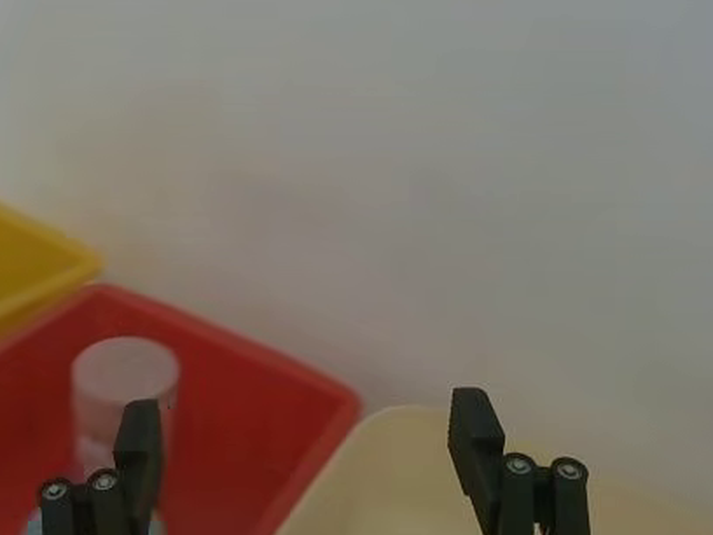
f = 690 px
Measure the straight-line distance from point x=240, y=436 to point x=444, y=371. In cm, please. Straight line: 12.6 cm.
depth check: point x=322, y=173 vs point x=20, y=446, which is farther Looks like point x=322, y=173.
Which one is less deep in the scene, point x=364, y=2 or point x=138, y=486? Point x=138, y=486 is closer.
